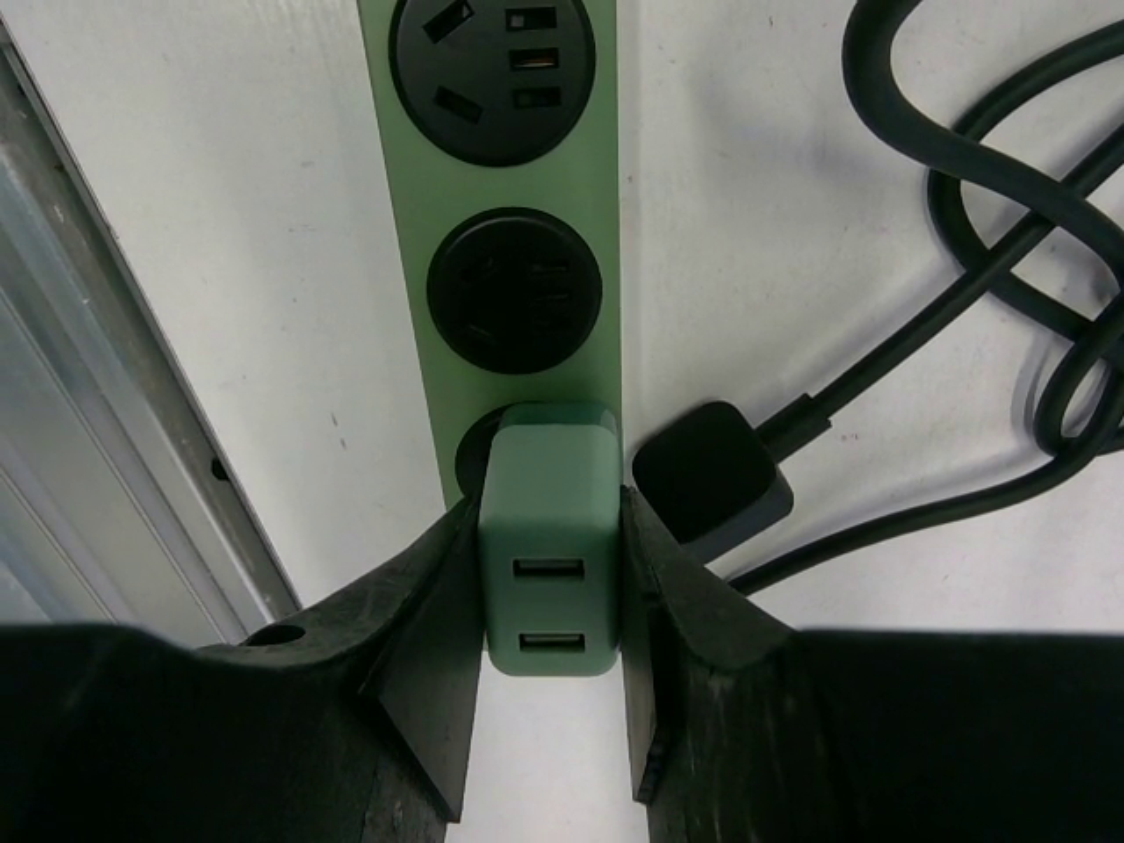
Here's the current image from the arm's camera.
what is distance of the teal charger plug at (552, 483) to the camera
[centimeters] 12.8 centimeters.
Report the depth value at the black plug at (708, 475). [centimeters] 18.1 centimeters.
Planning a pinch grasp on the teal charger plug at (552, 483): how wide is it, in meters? 0.024 meters.
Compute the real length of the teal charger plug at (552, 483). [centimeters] 5.7 centimeters.
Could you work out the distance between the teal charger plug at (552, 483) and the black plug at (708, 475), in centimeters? 6.6 centimeters.
